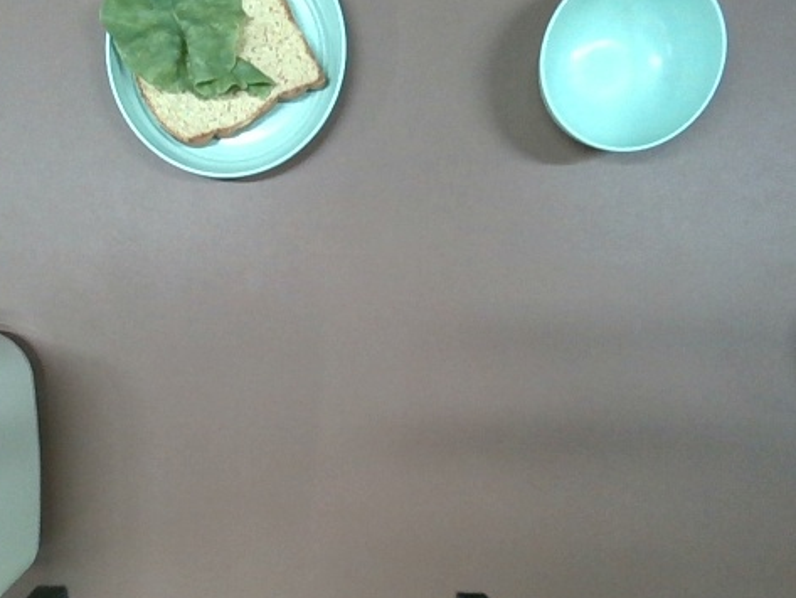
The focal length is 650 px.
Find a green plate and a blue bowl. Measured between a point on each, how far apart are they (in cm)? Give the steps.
Green plate: pixel (291, 125), depth: about 55.3 cm
Blue bowl: pixel (636, 37), depth: about 51.5 cm
Difference across the image: about 28.1 cm
Depth difference = 55.3 - 51.5 = 3.8 cm
Straight-line distance = sqrt(difference across the image^2 + depth difference^2) = sqrt(28.1^2 + 3.8^2) = 28.4 cm
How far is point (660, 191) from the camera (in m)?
0.554
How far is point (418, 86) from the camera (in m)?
0.549
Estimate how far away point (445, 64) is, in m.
0.545
